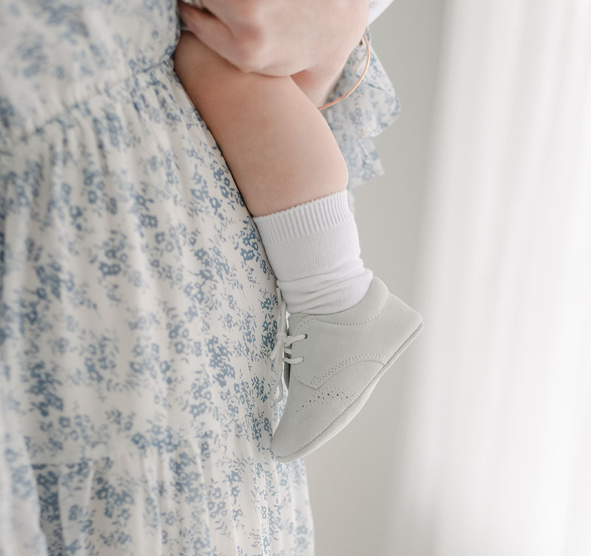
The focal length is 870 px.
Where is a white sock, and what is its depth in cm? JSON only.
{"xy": [316, 256], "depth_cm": 50.2}
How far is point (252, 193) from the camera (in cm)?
49.4
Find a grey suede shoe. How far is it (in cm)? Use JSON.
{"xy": [336, 367], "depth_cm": 50.7}
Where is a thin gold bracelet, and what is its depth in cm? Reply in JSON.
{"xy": [357, 80], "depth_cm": 58.5}
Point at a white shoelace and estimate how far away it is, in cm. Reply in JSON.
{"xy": [281, 350], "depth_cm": 51.8}
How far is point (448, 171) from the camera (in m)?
0.826
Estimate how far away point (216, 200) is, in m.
0.483
